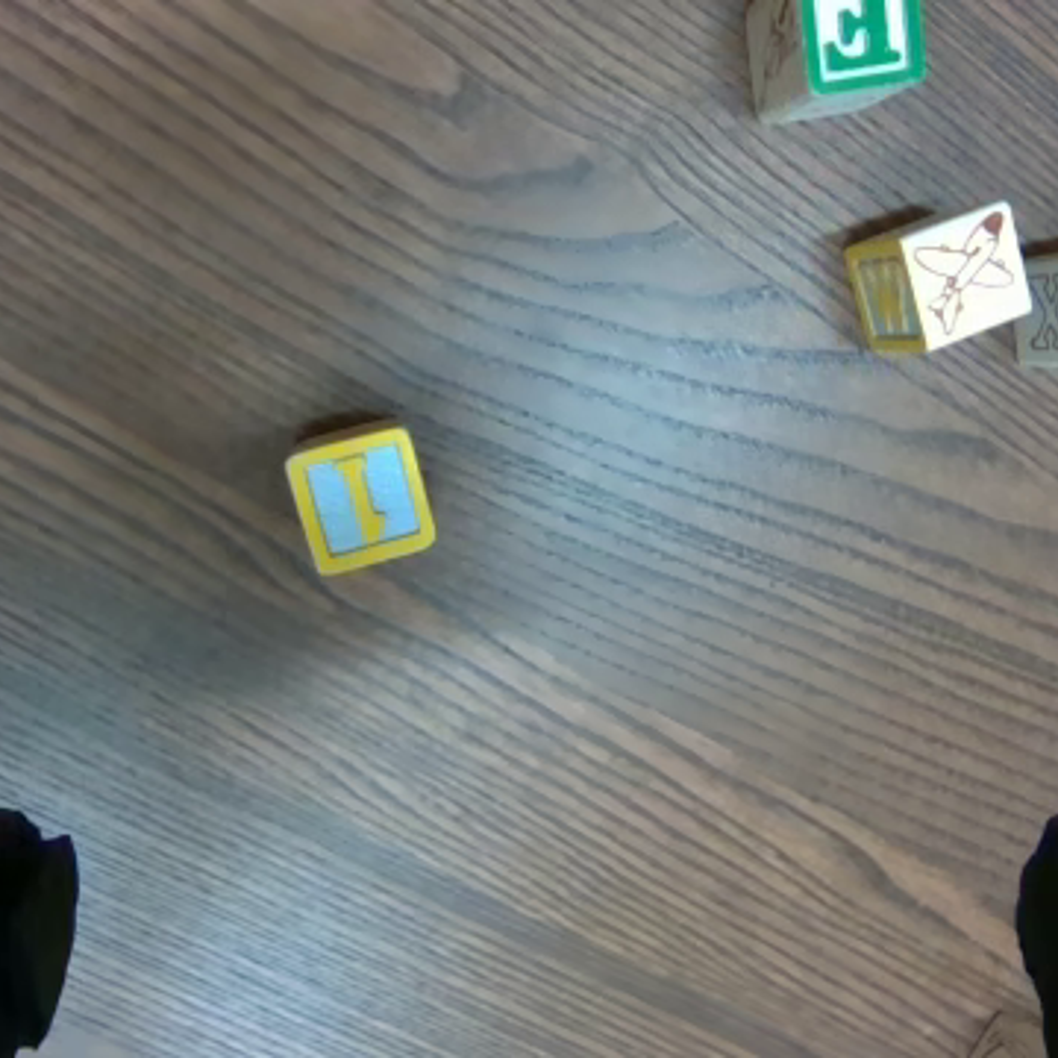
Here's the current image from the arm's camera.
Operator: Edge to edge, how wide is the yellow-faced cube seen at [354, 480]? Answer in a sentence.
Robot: The width of the yellow-faced cube seen at [354, 480] is 0.029 meters.
